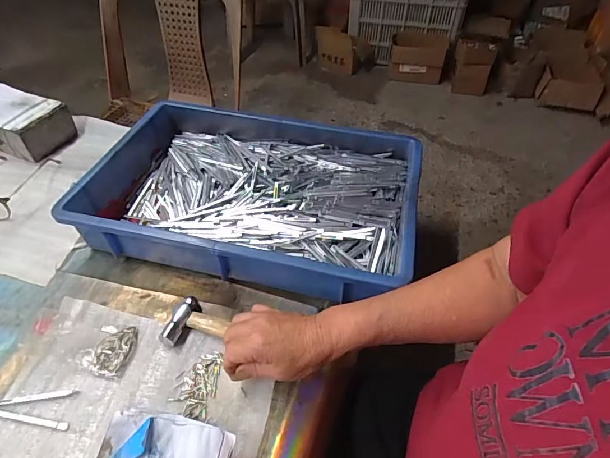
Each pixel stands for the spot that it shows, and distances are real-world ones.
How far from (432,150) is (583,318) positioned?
138.8 centimetres

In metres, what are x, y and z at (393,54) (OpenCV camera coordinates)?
(0.387, -0.762, 1.752)

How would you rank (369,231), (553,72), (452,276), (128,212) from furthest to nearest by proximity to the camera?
(553,72) > (128,212) > (369,231) > (452,276)

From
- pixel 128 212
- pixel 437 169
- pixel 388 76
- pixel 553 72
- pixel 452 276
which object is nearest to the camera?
pixel 452 276

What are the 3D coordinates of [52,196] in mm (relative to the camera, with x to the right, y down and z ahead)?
(-375, -48, 593)

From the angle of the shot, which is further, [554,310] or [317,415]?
[317,415]

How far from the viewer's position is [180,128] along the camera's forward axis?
2.197 feet

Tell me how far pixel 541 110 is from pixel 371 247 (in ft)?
4.777

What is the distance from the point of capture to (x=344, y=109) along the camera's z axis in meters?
1.748

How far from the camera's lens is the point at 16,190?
22.53 inches

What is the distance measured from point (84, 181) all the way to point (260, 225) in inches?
9.16

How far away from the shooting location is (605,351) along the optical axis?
19.0 cm

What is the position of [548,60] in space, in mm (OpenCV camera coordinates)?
(983, -679, 1627)

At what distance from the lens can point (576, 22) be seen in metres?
1.794

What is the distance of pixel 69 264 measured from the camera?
515 millimetres

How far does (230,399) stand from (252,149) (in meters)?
0.377

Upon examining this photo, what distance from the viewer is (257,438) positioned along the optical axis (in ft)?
1.252

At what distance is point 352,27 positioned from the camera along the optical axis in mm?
1813

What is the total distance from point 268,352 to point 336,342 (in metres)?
0.062

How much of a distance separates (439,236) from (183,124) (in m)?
0.891

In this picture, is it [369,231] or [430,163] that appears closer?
[369,231]

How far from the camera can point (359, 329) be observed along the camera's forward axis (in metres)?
0.372

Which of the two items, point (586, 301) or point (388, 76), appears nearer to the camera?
point (586, 301)
